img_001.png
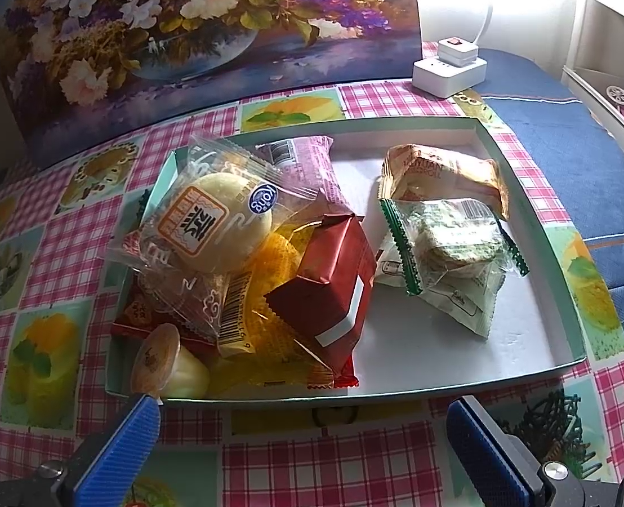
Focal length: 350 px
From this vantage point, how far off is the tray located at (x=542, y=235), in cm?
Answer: 20.1 cm.
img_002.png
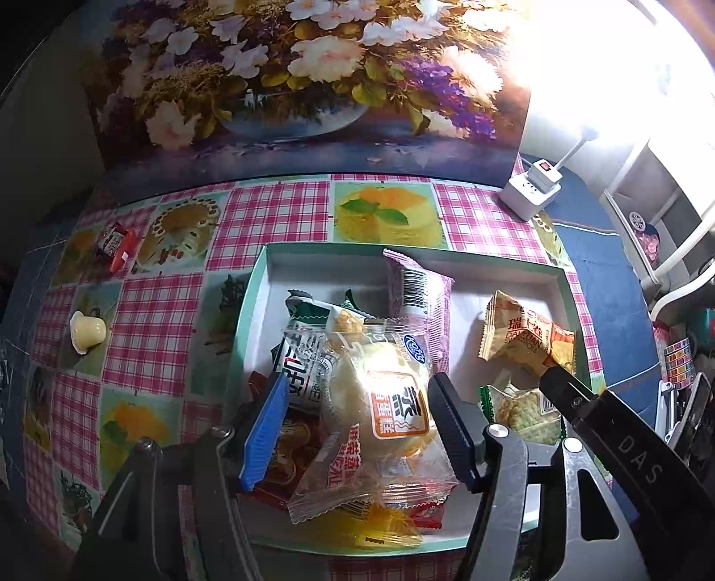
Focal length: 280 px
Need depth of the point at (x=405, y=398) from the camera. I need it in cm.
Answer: 11.5 cm.
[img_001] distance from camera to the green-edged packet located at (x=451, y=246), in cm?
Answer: 18.4 cm.
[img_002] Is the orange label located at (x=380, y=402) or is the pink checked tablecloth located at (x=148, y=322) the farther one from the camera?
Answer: The pink checked tablecloth.
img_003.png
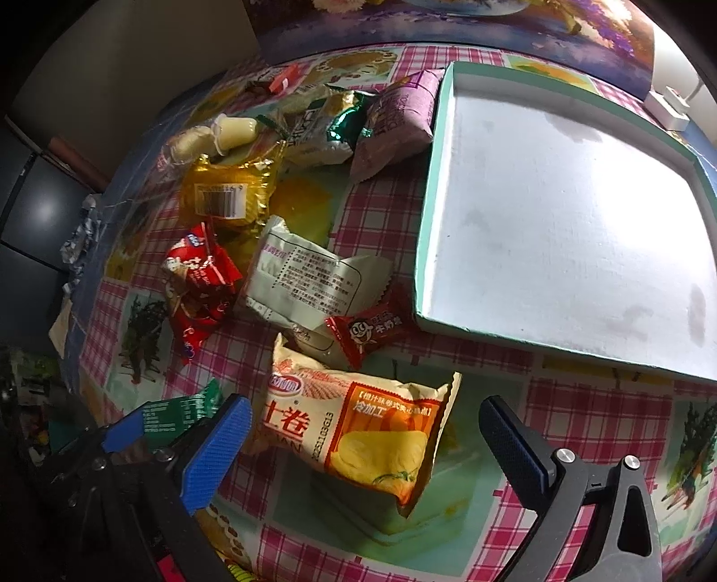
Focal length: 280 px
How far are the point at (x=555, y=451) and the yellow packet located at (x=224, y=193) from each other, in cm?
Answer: 21.5 cm.
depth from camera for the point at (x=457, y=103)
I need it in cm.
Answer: 16.8 cm.
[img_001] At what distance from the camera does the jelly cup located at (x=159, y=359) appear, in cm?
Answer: 16.9 cm.
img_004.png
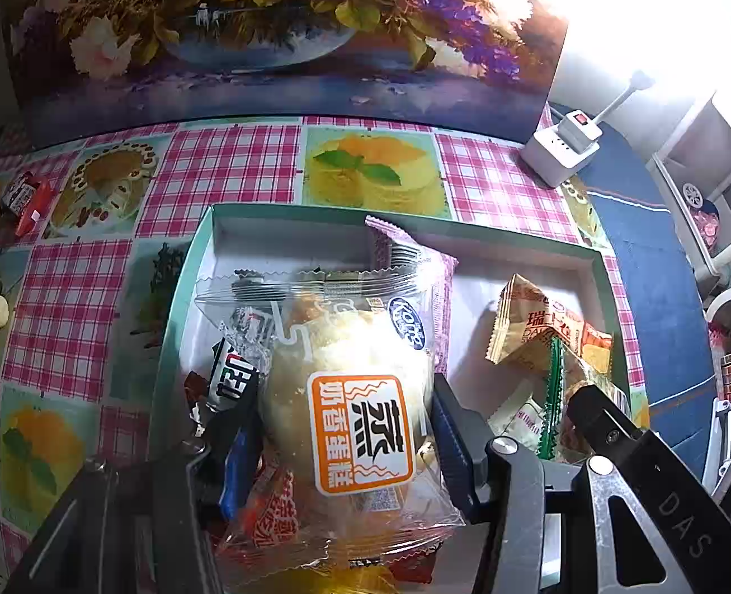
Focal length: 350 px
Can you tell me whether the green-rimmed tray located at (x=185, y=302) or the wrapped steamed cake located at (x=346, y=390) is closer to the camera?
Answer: The wrapped steamed cake.
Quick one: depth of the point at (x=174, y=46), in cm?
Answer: 20.7 cm.
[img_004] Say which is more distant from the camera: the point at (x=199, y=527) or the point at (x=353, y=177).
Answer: The point at (x=353, y=177).
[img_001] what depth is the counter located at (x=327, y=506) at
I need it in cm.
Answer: 14.7 cm.
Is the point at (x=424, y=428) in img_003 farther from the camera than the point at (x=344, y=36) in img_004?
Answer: No.
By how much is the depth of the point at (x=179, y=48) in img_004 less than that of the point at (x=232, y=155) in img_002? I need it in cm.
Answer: 6.3 cm.
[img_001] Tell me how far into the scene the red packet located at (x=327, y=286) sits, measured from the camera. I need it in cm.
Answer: 16.2 cm.
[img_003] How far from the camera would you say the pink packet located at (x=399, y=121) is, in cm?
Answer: 12.9 cm.
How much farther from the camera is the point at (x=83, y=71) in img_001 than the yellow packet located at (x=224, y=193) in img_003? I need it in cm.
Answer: 19.3 cm.
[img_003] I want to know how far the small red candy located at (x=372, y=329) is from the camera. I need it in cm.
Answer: 13.1 cm.
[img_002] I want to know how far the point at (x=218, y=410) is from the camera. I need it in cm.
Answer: 18.8 cm.
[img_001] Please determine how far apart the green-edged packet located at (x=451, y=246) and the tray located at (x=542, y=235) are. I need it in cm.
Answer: 8.3 cm.
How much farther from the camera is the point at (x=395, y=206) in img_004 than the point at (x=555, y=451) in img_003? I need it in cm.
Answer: 18.7 cm.
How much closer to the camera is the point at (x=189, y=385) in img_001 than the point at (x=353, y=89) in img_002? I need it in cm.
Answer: 5.4 cm.
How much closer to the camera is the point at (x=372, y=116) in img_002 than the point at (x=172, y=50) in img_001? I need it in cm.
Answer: 10.4 cm.
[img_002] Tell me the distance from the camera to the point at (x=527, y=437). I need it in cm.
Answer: 14.1 cm.
